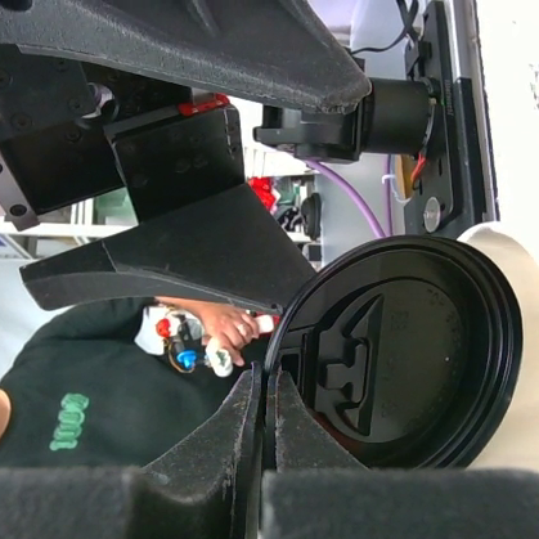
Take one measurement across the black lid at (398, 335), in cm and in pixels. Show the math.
Real span ≈ 7.2 cm
Opposite edges: (328, 268), (496, 429)
Span in the image = √((496 − 328)² + (429 − 268)²) = 233 px
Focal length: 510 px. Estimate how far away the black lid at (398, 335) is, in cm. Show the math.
Distance = focal length × real span ÷ span in the image = 510 × 7.2 ÷ 233 = 15.8 cm
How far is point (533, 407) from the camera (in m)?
0.150
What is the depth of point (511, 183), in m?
0.334
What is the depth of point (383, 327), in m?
0.155
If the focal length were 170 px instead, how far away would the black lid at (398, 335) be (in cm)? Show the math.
Distance = focal length × real span ÷ span in the image = 170 × 7.2 ÷ 233 = 5.3 cm
